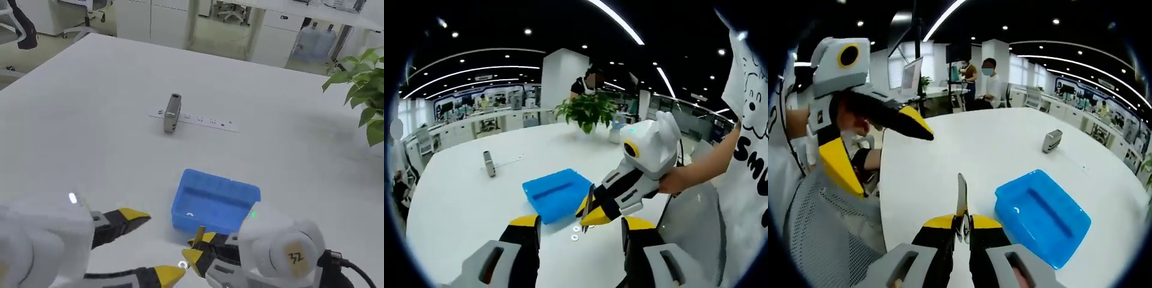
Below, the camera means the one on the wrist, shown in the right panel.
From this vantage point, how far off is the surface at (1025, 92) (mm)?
2586 mm.

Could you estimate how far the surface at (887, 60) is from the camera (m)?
2.64 m.

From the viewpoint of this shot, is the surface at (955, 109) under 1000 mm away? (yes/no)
No.

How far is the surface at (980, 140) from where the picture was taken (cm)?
44 cm.

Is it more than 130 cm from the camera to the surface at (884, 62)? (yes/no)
Yes.

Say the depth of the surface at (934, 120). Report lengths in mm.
628 mm.

